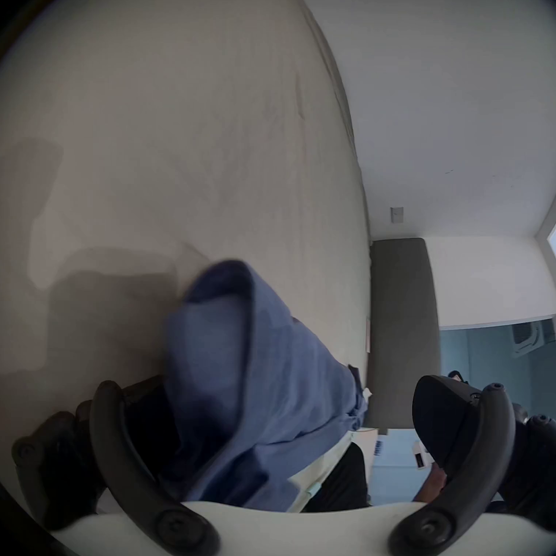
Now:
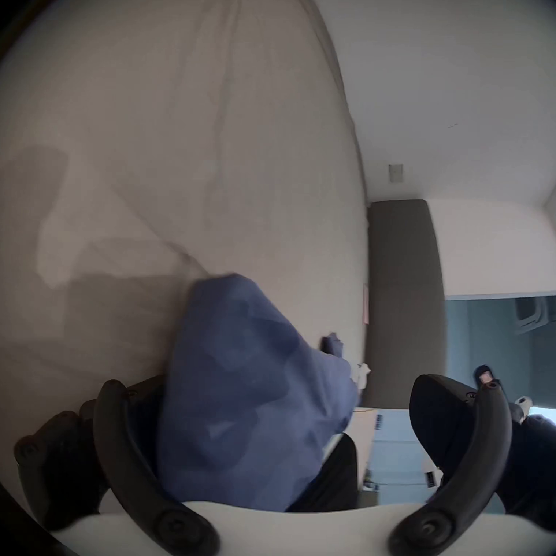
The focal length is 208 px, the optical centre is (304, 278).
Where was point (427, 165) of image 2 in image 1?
[425, 208]
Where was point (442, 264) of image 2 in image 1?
[436, 298]
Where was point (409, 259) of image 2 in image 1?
[407, 294]
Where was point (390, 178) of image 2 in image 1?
[391, 219]
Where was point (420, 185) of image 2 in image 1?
[418, 225]
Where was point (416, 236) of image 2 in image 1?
[414, 272]
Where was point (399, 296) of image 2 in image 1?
[398, 327]
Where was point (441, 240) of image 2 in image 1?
[436, 276]
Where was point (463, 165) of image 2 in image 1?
[457, 206]
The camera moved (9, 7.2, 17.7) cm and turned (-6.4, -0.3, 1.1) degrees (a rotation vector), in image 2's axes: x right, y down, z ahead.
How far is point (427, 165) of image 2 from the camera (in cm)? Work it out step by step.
In image 1: (425, 208)
Lens distortion: too large to triangulate
Depth ≈ 117.2 cm
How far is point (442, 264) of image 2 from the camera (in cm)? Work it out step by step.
In image 1: (436, 298)
Lens distortion: too large to triangulate
Depth ≈ 123.6 cm
